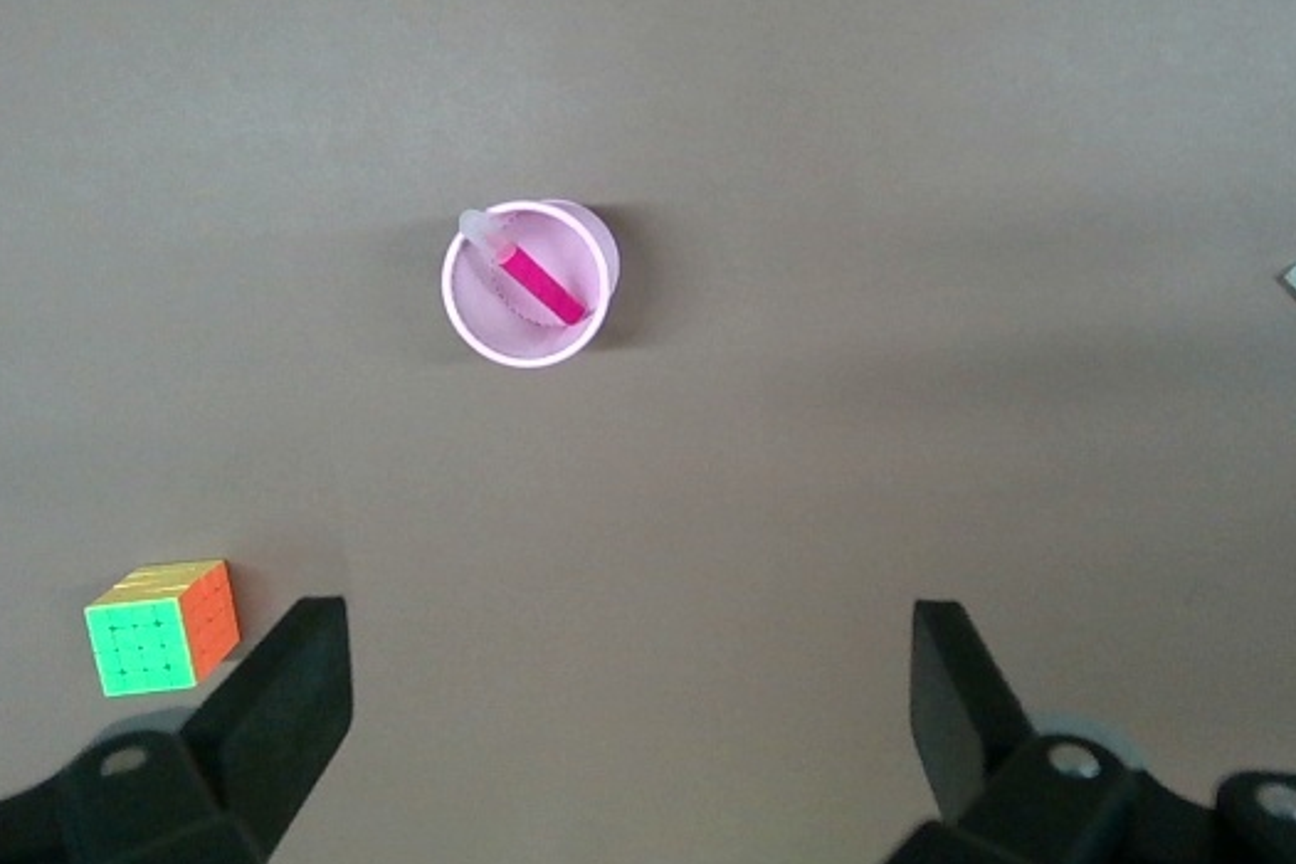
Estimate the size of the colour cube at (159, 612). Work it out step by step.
Real size ≈ 8.1 cm
Edge pixels: (152, 566), (173, 690)
Apparent size = √((173 - 152)² + (690 - 566)²) = 126 px
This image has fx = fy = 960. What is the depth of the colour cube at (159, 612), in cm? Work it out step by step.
Depth = focal length × real size / apparent size = 960 × 8.1 / 126 = 61.7 cm
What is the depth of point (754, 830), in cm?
66.6
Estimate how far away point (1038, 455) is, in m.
0.623
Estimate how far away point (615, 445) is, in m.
0.626
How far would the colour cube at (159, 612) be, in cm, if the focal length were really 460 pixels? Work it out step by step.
Depth = focal length × real size / apparent size = 460 × 8.1 / 126 = 29.6 cm
